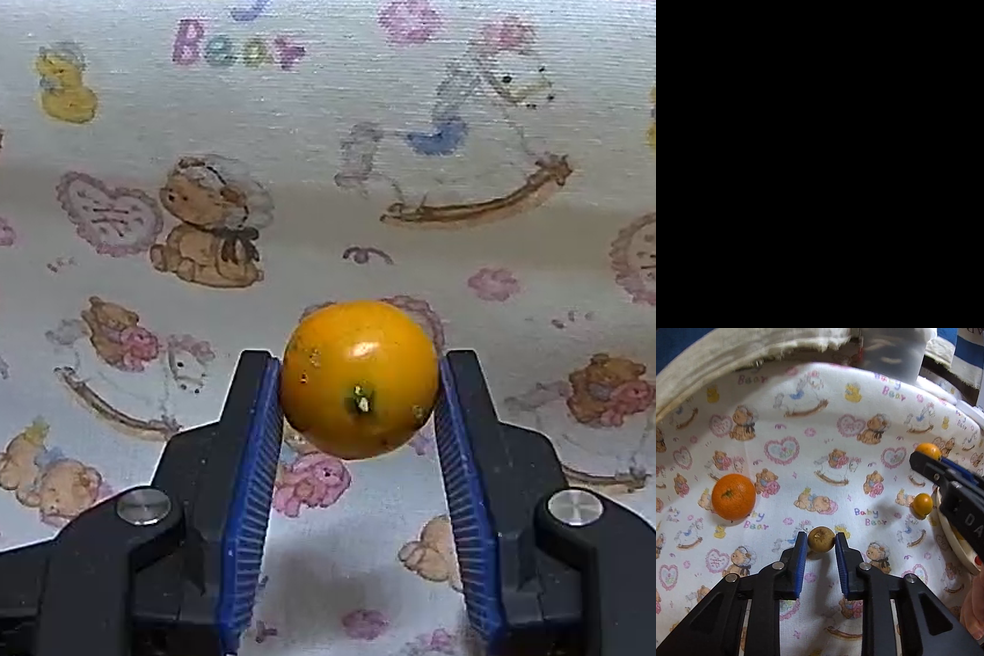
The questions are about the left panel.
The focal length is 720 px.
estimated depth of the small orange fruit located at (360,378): 10.9 cm.
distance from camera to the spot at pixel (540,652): 7.1 cm.
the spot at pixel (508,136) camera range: 12.9 cm.
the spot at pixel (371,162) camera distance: 13.9 cm.
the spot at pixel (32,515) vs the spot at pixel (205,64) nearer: The spot at pixel (205,64).
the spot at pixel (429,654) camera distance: 16.1 cm.
